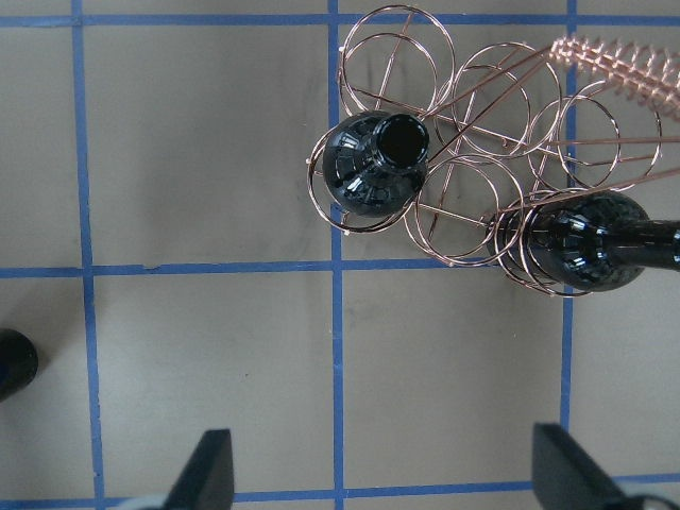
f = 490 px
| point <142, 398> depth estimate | 49cm |
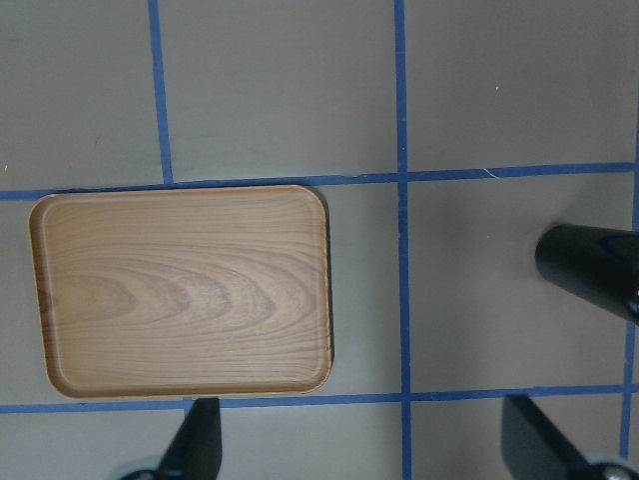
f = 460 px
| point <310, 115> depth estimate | 47cm |
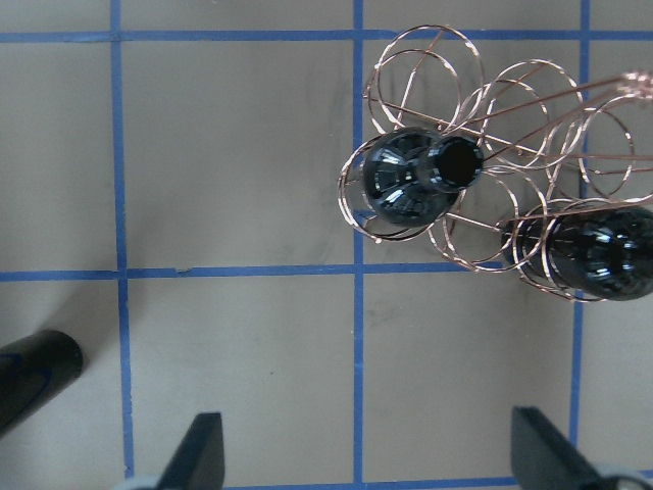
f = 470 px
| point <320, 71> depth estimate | 48cm |
